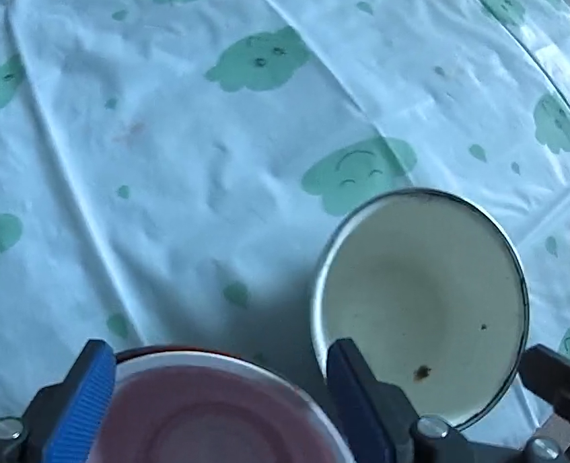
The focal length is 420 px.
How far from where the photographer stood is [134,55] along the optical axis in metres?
0.24

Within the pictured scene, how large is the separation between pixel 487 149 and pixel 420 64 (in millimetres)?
72

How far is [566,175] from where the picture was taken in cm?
24.5

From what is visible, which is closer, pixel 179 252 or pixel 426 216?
pixel 426 216

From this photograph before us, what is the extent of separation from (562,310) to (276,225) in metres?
0.19

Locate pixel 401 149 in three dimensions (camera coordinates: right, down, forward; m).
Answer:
(0.069, -0.047, 0.232)

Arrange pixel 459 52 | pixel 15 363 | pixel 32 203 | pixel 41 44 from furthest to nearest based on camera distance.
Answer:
pixel 459 52 → pixel 41 44 → pixel 32 203 → pixel 15 363

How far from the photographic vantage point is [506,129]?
24.8 centimetres

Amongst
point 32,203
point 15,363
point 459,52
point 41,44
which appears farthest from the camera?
point 459,52

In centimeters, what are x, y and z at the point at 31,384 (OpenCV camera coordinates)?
(-13.1, 8.2, 17.6)

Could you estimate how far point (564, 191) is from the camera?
241mm

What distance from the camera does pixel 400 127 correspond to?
237mm

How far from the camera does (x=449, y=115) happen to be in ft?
0.80

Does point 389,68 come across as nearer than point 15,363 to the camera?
No

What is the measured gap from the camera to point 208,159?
22.0 cm

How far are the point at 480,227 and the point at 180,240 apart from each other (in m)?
0.15

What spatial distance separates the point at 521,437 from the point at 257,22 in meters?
0.31

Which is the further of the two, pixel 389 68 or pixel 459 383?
pixel 389 68

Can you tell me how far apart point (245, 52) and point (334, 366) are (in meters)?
0.20

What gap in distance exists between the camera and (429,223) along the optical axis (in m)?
0.19

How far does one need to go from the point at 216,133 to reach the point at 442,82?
0.16m

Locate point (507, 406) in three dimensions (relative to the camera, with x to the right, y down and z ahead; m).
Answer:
(0.133, 0.098, 0.199)

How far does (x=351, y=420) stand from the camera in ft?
0.31
